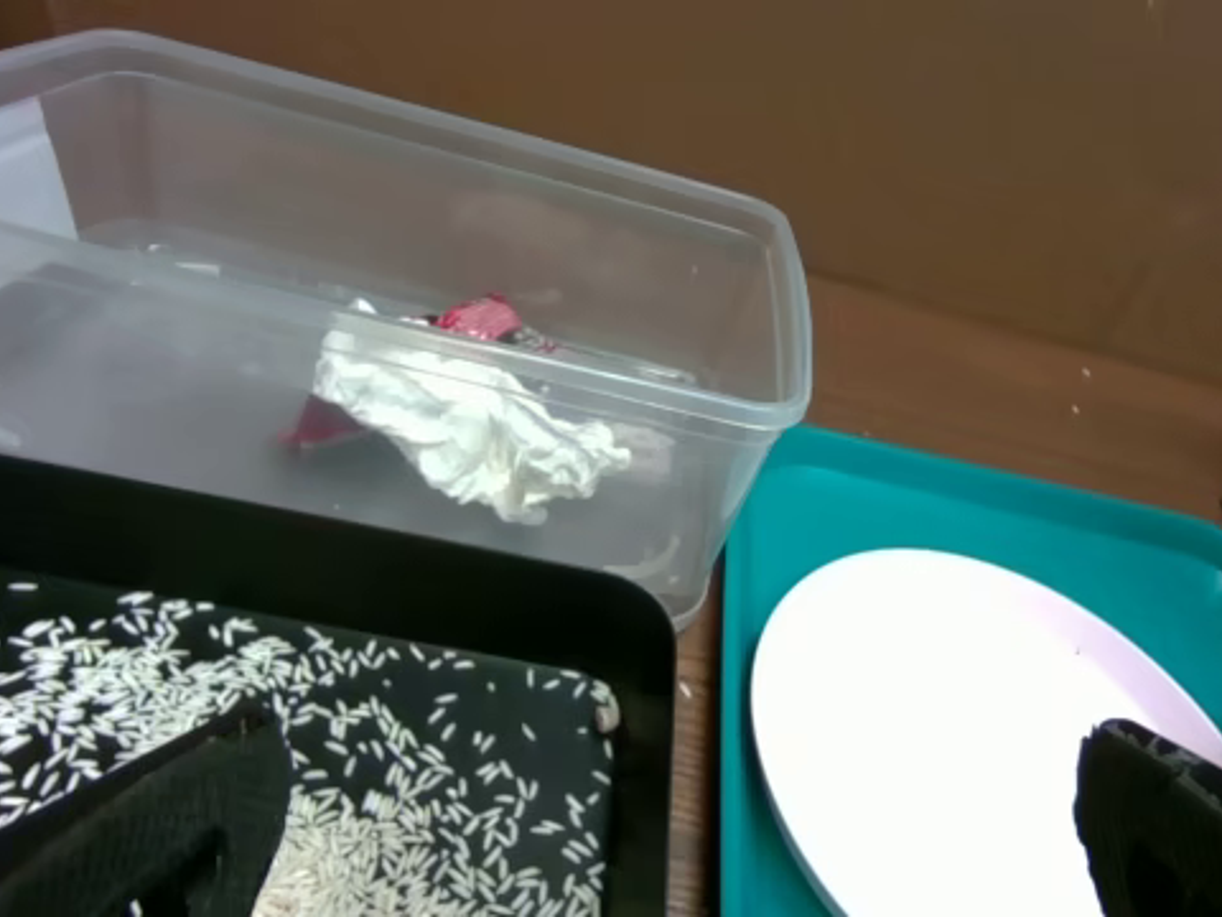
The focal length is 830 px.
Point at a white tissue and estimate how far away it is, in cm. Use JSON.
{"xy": [507, 457], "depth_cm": 27.3}
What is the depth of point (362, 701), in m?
0.25
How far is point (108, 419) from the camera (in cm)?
27.4
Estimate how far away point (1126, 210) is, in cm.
56.5
